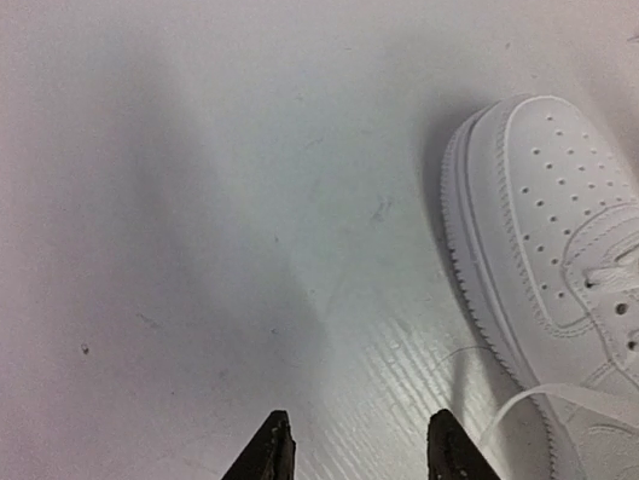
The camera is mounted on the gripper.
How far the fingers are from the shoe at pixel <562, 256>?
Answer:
8.8 cm
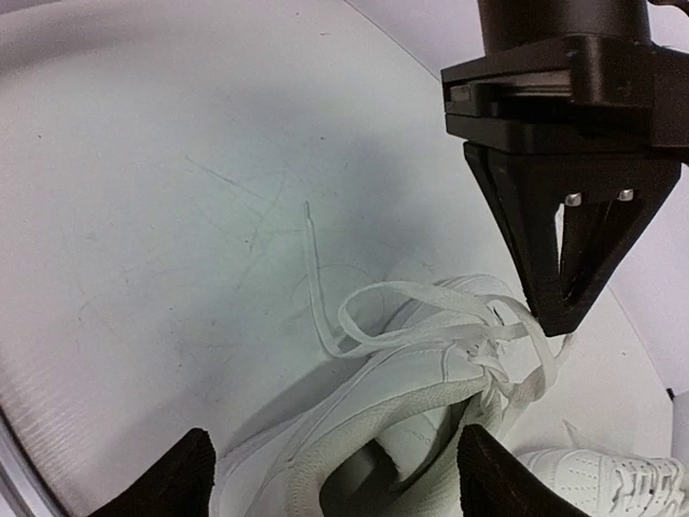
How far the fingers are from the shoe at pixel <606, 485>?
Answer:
28.3 cm
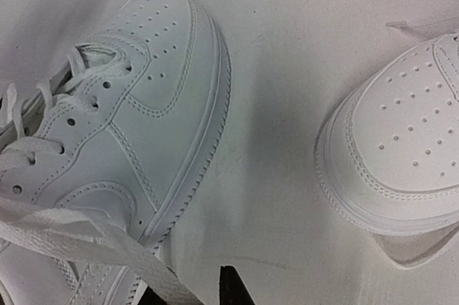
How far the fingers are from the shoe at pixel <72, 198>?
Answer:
6.0 cm
